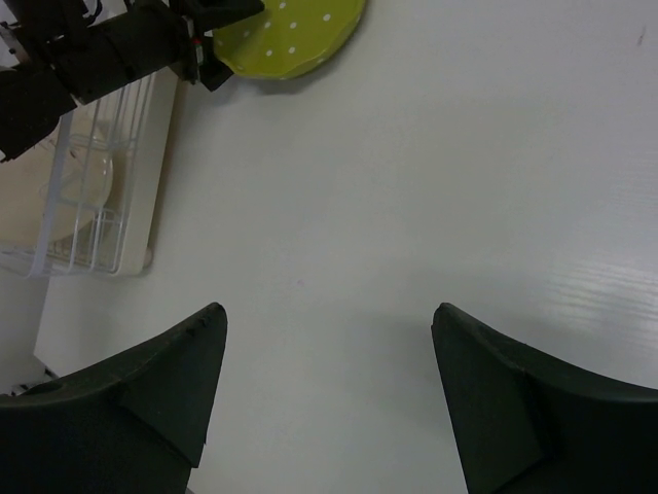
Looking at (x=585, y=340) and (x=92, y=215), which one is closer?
(x=585, y=340)

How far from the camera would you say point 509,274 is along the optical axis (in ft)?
0.957

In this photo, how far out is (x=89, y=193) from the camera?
21.65 inches

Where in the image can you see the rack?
(104,206)

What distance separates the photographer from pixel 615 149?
0.264 m

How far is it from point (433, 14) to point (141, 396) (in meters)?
0.382

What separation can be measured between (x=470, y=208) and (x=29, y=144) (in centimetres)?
37.6

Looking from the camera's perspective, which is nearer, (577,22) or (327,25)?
(577,22)

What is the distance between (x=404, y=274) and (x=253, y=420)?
0.727 ft

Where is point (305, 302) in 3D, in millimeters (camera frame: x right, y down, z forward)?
(-27, 51, 393)

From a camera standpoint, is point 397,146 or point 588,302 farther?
point 397,146

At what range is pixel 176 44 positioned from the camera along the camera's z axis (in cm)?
40.8

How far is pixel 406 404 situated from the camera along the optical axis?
323mm

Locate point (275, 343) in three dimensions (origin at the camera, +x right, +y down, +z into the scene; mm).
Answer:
(-60, 94, 409)

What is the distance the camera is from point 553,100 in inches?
11.40

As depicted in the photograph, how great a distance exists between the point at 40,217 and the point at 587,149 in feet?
2.096

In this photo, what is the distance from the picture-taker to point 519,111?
30.2 centimetres

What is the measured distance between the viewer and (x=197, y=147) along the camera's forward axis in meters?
0.523
